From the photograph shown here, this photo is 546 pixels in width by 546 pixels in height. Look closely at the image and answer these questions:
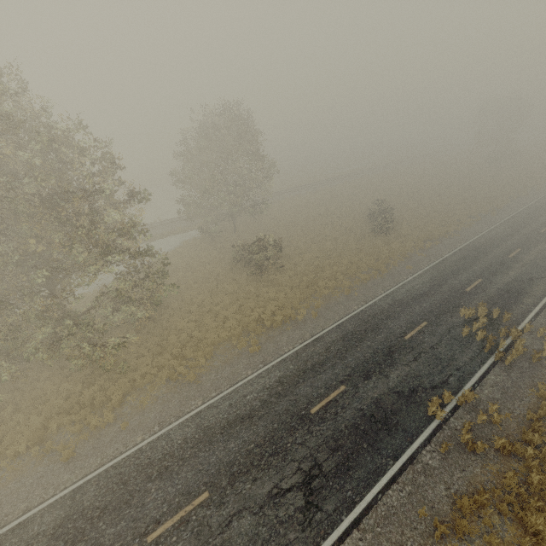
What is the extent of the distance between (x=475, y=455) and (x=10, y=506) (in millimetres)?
18464

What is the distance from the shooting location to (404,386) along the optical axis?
44.0 ft

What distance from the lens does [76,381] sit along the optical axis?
15.7 metres

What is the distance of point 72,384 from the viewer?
50.9 ft

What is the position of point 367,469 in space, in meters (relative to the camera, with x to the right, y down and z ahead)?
(3.64, 7.60, 10.55)

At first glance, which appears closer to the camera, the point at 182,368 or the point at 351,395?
the point at 351,395

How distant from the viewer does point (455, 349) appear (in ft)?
49.6

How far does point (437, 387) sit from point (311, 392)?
605cm

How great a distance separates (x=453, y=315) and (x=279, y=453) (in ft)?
44.9

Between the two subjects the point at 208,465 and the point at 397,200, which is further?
the point at 397,200

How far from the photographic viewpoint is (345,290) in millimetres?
20797

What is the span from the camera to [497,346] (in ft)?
49.5

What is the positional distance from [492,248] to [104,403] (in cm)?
3167

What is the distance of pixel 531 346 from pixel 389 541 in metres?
13.0

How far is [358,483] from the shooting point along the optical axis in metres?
10.2

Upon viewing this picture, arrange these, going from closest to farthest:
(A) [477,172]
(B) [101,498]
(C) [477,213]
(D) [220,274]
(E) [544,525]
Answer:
(E) [544,525], (B) [101,498], (D) [220,274], (C) [477,213], (A) [477,172]

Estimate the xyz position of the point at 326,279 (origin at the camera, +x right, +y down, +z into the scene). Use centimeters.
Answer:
(445, 53, 2278)

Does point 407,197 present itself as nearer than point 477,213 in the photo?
No

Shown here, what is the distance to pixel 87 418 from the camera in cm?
1333

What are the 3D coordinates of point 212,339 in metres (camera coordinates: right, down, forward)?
(-3.96, 4.29, 17.72)

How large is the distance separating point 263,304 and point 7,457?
15449 mm

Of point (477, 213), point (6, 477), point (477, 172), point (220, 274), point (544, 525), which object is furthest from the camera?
point (477, 172)

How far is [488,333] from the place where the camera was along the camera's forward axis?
15898 millimetres
